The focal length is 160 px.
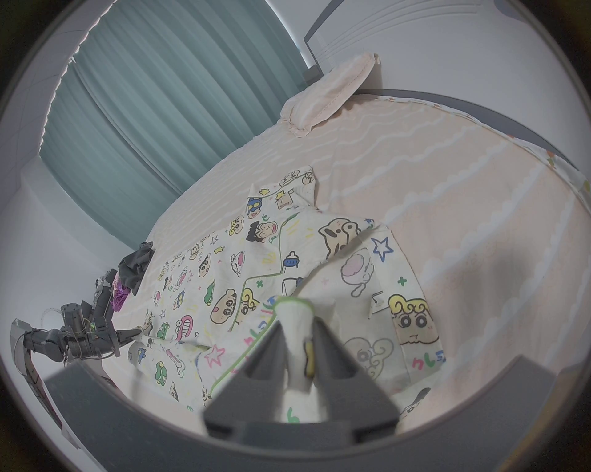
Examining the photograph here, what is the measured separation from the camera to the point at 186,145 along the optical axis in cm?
120.5

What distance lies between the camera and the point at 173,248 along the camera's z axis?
0.489 m

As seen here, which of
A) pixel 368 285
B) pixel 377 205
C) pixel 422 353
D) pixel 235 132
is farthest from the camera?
pixel 235 132

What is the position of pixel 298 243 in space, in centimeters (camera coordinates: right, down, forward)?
(0.4, 0.7, 16.8)

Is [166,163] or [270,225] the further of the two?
[166,163]

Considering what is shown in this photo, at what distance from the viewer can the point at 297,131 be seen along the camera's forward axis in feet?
1.728

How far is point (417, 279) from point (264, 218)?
0.228 m

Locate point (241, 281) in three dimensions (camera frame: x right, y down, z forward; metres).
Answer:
(-0.075, 0.063, 0.213)

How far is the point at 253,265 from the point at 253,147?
82.4 centimetres

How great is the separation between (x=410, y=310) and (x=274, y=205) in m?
0.243

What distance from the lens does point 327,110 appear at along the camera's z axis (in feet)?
1.523

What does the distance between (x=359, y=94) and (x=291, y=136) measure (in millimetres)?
428

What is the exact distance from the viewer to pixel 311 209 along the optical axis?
0.195 meters

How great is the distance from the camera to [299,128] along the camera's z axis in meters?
0.527

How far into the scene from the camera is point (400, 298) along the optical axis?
113mm

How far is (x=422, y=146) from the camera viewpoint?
0.204 metres

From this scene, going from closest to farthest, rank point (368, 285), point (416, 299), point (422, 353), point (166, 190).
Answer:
point (422, 353), point (416, 299), point (368, 285), point (166, 190)

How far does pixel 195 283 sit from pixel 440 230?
1.284 ft

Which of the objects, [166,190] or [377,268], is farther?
[166,190]

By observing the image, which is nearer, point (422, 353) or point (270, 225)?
point (422, 353)

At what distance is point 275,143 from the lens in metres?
0.592

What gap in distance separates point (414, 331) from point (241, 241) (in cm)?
26.9

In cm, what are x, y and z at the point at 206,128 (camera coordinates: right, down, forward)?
(-79.3, -97.2, 114.9)
